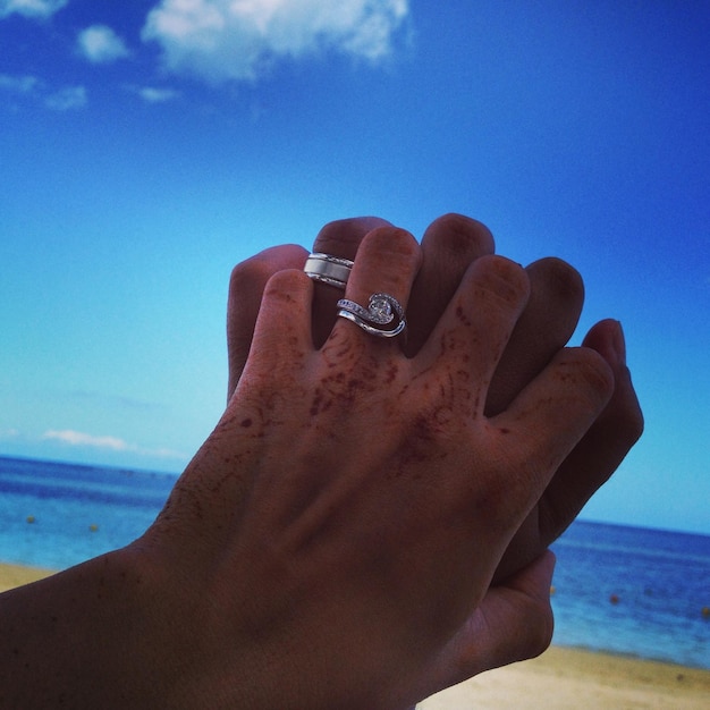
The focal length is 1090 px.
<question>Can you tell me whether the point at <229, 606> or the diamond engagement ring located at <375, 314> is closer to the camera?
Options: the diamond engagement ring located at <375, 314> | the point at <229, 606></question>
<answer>the point at <229, 606></answer>
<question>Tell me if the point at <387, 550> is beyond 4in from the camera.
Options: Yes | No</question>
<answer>Yes</answer>
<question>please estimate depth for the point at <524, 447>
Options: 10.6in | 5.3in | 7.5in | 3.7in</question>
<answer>10.6in</answer>
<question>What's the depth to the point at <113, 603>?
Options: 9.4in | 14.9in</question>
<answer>9.4in</answer>
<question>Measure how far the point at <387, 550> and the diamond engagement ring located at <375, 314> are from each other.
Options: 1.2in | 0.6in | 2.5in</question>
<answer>2.5in</answer>
